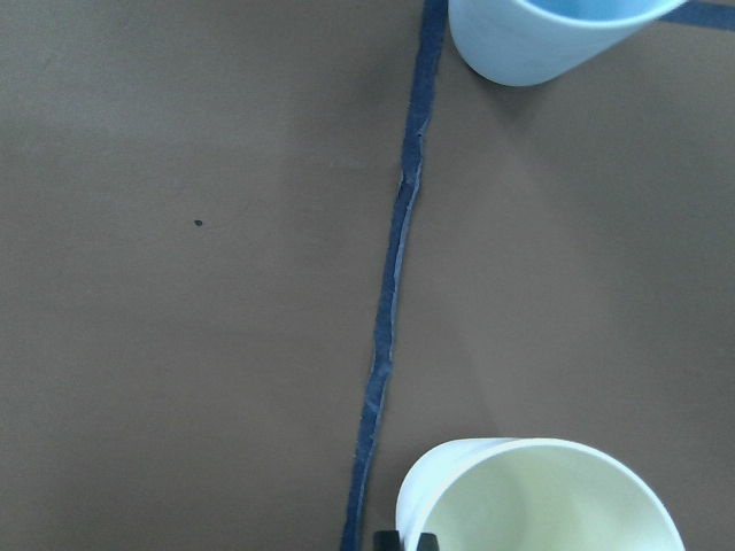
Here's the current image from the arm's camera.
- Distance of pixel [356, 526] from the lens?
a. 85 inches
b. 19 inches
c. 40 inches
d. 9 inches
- d.
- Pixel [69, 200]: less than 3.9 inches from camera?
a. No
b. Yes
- a.
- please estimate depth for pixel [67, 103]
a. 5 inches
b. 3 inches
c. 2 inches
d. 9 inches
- d.
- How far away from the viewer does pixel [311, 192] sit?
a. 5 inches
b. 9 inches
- b.
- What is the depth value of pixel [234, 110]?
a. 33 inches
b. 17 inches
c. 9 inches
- c.
